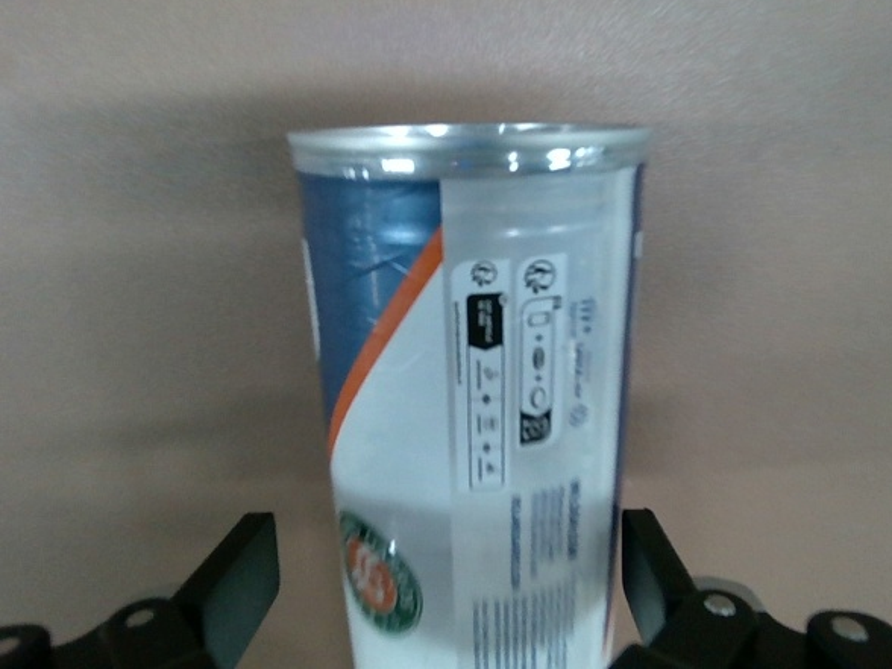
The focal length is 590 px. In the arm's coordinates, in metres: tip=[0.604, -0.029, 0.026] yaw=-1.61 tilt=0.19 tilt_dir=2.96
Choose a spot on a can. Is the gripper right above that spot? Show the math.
Can: at (474, 251)
Spot straight below the gripper: (450, 520)
Offset right in the picture ≈ 0.010 m
Offset up in the picture ≈ 0.085 m
Picture right, in the arm's axes = (cos(yaw), sin(yaw)) = (cos(-1.61), sin(-1.61)) = (-0.039, -0.999)
Picture up, in the arm's axes = (-sin(yaw), cos(yaw)) = (0.999, -0.039)
Move = offset right × picture right + offset up × picture up = 0.010 × (-0.039, -0.999) + 0.085 × (0.999, -0.039) = (0.085, -0.013) m
New position = tip + move = (0.604, -0.029) + (0.085, -0.013) = (0.689, -0.042) m
Length of the move = √(0.085² + (-0.013)²) = 0.086 m
Lined up (within 0.02 m)? 0.086 ≥ 0.02, so no
